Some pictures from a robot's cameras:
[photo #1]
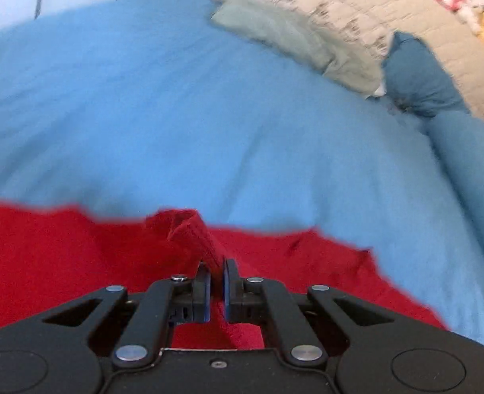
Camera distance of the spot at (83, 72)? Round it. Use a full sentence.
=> The distance from the camera to the spot at (83, 72) comes out to 0.38 m.
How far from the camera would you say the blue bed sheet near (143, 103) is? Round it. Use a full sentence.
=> The z-distance from the camera to the blue bed sheet near (143, 103) is 0.39 m.
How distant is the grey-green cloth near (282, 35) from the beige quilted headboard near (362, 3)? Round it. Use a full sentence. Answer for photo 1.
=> Going straight from the beige quilted headboard near (362, 3) to the grey-green cloth near (282, 35) covers 0.52 m.
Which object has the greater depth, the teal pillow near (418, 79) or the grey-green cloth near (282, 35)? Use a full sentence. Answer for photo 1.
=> Looking at the teal pillow near (418, 79) and the grey-green cloth near (282, 35), the one further back is the teal pillow.
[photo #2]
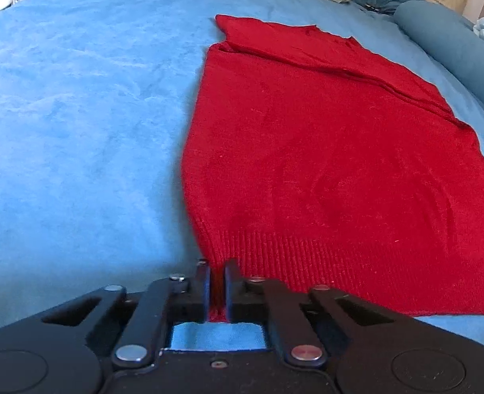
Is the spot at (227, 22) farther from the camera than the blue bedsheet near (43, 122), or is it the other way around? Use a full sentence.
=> Between the spot at (227, 22) and the blue bedsheet near (43, 122), the more distant from the lens is the spot at (227, 22).
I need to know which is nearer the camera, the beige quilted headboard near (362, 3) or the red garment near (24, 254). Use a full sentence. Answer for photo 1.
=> Comparing the beige quilted headboard near (362, 3) with the red garment near (24, 254), the nearer to the camera is the red garment.
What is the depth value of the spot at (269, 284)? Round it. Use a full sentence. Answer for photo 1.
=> The estimated depth of the spot at (269, 284) from the camera is 0.10 m.
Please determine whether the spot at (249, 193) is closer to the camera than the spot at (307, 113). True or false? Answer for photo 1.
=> True
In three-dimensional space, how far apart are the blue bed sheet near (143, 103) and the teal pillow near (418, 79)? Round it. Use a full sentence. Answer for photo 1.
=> As the crow flies, the blue bed sheet near (143, 103) to the teal pillow near (418, 79) is 1.12 m.
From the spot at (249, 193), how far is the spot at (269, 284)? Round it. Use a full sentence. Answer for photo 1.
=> In the real scene, the spot at (249, 193) and the spot at (269, 284) are separated by 0.24 m, point to point.
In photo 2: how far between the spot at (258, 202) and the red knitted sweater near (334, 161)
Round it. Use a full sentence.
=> The distance of the spot at (258, 202) from the red knitted sweater near (334, 161) is about 0.09 m.
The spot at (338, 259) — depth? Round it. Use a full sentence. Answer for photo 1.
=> Relative to the camera, the spot at (338, 259) sits at a depth of 0.32 m.
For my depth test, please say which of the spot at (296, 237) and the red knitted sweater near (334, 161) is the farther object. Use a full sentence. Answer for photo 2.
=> Of the spot at (296, 237) and the red knitted sweater near (334, 161), the one with the larger depth is the red knitted sweater near (334, 161).
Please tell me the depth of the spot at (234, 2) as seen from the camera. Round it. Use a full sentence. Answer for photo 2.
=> The depth at the spot at (234, 2) is 0.61 m.
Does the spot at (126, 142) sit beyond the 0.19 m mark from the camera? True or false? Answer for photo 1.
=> True
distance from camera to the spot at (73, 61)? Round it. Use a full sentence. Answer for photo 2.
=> From where the picture was taken, the spot at (73, 61) is about 0.28 m away.
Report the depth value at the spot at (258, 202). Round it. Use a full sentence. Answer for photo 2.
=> From the lens, the spot at (258, 202) is about 0.20 m away.
